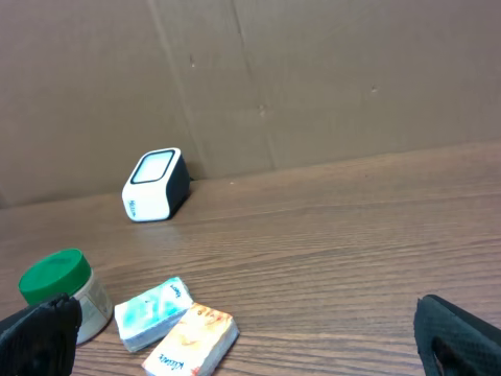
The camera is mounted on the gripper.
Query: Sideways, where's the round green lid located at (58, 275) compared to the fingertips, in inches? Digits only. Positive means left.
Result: 7.9
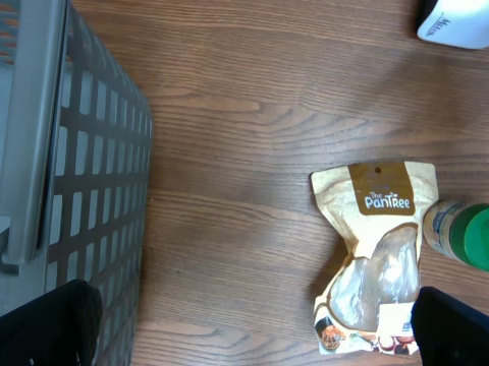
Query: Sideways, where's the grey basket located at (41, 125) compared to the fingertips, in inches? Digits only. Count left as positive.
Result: 3.5
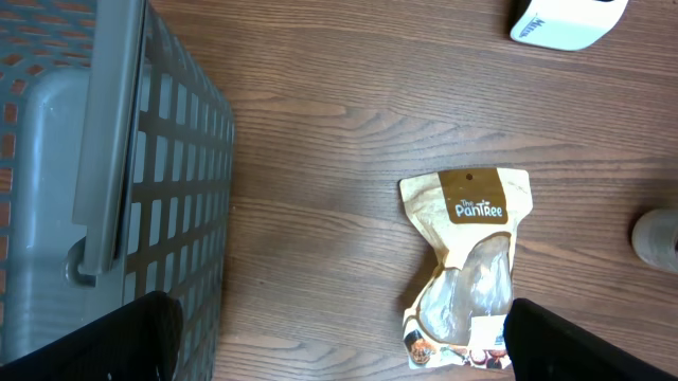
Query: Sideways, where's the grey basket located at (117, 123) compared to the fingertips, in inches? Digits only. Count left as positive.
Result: 3.7
